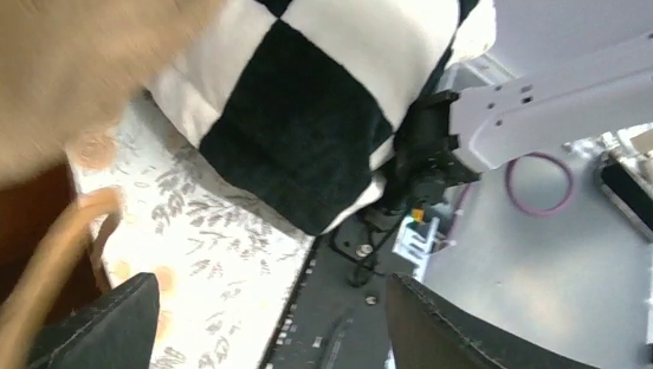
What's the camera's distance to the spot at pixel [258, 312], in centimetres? about 48.3 centimetres
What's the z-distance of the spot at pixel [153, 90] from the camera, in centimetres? about 46.4 centimetres
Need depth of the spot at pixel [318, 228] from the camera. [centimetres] about 50.4 centimetres
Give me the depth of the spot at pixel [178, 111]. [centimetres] about 45.9 centimetres
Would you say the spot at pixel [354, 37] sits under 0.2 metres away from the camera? no
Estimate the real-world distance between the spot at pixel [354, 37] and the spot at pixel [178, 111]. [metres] about 0.170 metres
